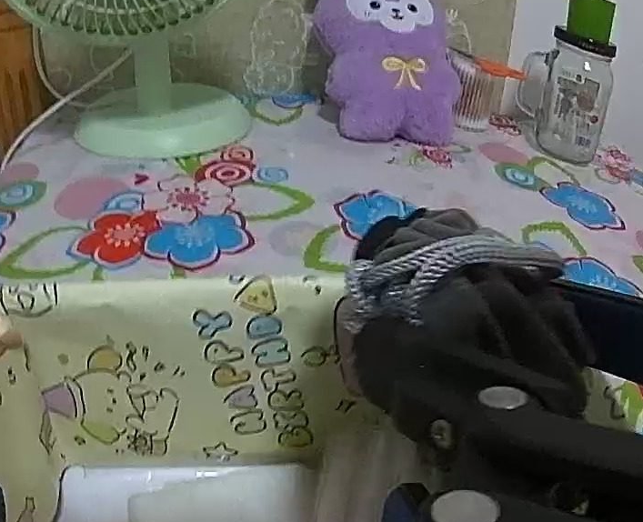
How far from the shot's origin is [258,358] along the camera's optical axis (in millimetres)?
181

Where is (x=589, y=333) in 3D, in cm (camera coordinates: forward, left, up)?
(12.5, -6.6, -1.5)

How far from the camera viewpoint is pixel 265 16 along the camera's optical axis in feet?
1.971

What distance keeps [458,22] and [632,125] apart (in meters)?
0.326

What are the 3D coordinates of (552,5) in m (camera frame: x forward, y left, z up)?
(0.631, -0.314, 0.330)

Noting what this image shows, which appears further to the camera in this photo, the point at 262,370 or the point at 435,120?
the point at 435,120

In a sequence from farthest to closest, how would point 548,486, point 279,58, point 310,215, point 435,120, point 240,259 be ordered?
point 279,58 → point 435,120 → point 310,215 → point 240,259 → point 548,486

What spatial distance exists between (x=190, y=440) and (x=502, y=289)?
0.133 metres

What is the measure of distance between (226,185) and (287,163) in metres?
0.069

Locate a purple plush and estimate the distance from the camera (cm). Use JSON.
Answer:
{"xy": [389, 48], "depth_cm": 51.9}

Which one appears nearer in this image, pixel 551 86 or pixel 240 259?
pixel 240 259

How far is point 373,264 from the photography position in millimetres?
124

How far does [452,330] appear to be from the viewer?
0.109 m

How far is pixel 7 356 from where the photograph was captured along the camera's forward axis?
15.5cm

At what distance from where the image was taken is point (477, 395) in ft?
0.290

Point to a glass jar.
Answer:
(576, 89)

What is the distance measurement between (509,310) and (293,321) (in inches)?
3.24

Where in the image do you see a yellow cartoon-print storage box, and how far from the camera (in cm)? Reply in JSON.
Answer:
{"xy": [148, 353], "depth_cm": 17.3}

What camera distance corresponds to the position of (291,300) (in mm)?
174

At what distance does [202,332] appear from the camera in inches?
6.75
